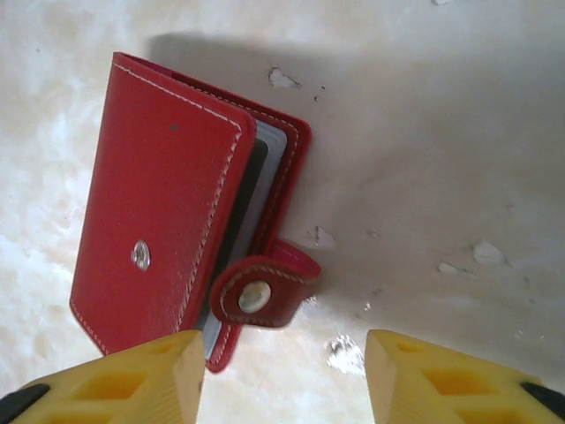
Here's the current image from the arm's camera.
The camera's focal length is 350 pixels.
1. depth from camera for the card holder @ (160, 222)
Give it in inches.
Roughly 4.0 inches
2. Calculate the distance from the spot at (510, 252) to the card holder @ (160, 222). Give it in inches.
Roughly 4.0 inches
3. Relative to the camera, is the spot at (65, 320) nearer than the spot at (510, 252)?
No
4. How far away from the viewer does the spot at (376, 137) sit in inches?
Roughly 4.1 inches
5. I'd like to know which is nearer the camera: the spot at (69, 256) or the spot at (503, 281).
The spot at (503, 281)
